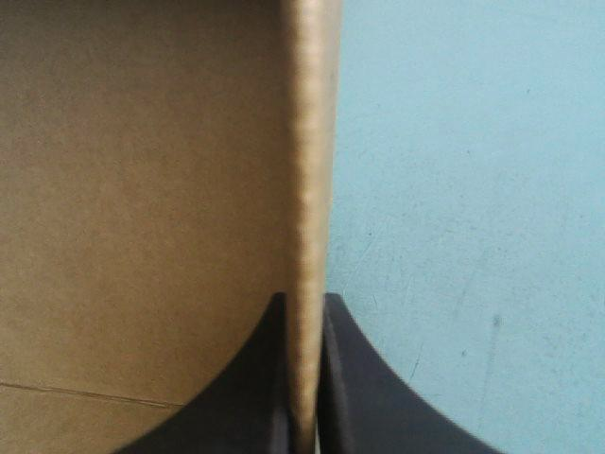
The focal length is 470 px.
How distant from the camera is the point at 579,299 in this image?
379 mm

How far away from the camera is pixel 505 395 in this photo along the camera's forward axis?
356mm

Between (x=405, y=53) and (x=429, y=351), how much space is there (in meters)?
0.27

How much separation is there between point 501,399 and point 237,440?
0.35 m

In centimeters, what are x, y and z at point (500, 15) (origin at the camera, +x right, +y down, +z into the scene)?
(19.6, -18.6, 46.4)

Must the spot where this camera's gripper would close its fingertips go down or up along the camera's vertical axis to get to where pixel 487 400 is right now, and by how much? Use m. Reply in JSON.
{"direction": "down", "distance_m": 0.115}

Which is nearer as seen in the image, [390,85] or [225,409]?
[225,409]

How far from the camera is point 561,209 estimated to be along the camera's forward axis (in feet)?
1.32

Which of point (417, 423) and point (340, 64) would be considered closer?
point (417, 423)

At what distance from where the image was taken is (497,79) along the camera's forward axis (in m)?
0.44

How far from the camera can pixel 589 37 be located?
1.498 feet

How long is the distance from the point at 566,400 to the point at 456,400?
84 mm

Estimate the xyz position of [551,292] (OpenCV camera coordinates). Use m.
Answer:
(0.202, 0.071, 0.380)

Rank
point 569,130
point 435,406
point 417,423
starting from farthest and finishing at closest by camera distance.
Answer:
point 569,130 → point 435,406 → point 417,423

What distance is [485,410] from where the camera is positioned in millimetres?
352

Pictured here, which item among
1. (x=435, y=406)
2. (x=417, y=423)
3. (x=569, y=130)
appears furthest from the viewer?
(x=569, y=130)

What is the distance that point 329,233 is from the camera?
393mm

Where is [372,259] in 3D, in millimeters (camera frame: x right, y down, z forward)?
(59, 45, 387)

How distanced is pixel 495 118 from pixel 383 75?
4.32 inches

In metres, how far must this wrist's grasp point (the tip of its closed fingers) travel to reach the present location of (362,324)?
0.26

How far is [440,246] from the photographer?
15.41 inches

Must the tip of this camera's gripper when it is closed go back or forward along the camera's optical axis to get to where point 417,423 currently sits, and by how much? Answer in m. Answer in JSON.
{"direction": "back", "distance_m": 0.055}

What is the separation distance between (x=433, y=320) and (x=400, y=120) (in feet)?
0.58

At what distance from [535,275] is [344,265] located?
15.6 centimetres

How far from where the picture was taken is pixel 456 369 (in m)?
0.36

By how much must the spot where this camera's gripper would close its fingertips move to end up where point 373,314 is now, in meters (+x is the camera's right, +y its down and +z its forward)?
(0.057, 0.055, 0.251)

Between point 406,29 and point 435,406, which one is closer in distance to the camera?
point 435,406
